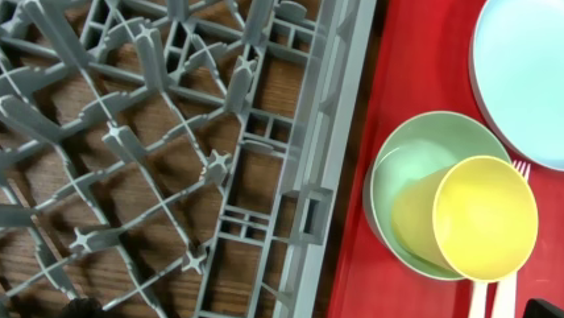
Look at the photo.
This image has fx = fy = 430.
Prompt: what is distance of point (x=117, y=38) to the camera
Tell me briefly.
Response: Looks like 289 millimetres.

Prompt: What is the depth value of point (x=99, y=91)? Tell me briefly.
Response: Point (x=99, y=91) sits about 294 millimetres away.

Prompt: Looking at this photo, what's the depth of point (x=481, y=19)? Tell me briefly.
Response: Depth: 354 millimetres.

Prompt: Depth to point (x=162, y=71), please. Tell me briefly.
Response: The depth is 263 millimetres.

